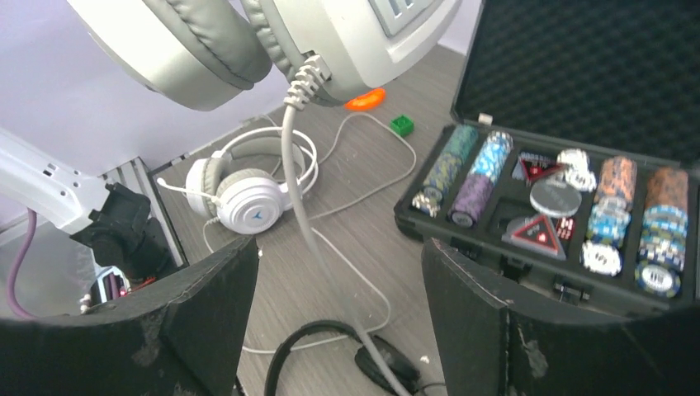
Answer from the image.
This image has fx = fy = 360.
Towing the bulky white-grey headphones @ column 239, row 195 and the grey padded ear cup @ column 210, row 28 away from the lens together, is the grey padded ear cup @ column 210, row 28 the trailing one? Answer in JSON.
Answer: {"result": "yes"}
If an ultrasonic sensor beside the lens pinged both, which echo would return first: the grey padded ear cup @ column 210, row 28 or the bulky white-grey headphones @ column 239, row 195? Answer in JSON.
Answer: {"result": "the grey padded ear cup"}
